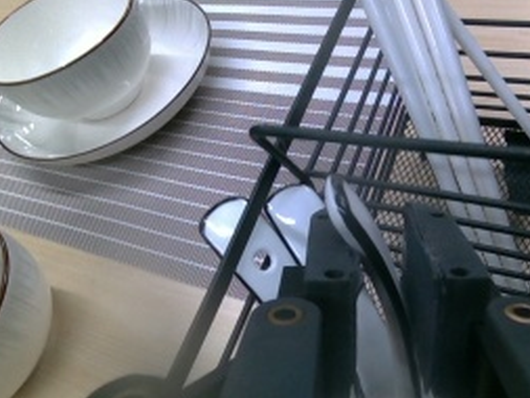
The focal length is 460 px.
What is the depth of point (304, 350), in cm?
6.2
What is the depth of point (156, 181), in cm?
31.5
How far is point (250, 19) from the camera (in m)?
0.394
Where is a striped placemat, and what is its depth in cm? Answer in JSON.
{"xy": [120, 208], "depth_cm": 30.8}
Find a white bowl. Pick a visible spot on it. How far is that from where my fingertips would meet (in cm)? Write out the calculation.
Where the fingertips would meet: pixel (372, 247), depth ~ 11.2 cm
White bowl: pixel (68, 84), depth ~ 28.8 cm
Ahead = object depth - fingertip depth = 28.8 - 11.2 = 17.6 cm
Right of the fingertips ~ -18.0 cm
Down from the fingertips ~ -9.1 cm
Distance = sqrt(ahead**2 + right**2 + down**2) = sqrt(17.6**2 + (-18.0)**2 + (-9.1)**2) = 26.8 cm
